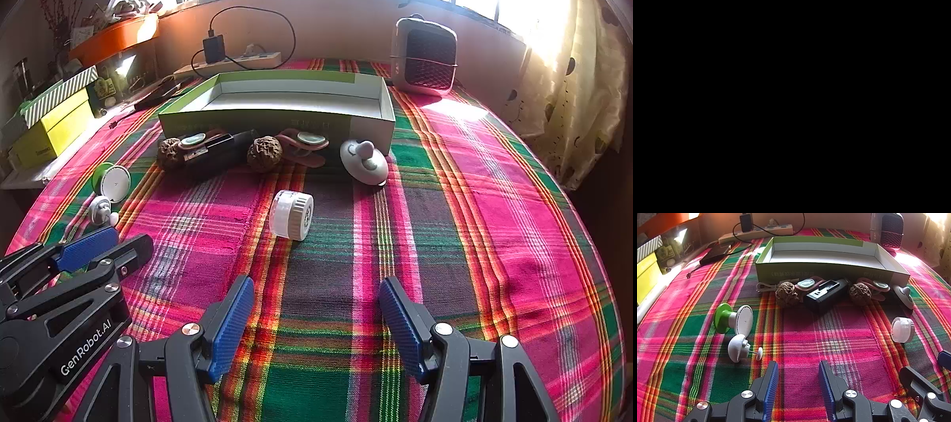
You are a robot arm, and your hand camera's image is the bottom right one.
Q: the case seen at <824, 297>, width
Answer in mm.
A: 27 mm
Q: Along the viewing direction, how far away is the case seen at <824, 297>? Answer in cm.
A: 16.3 cm
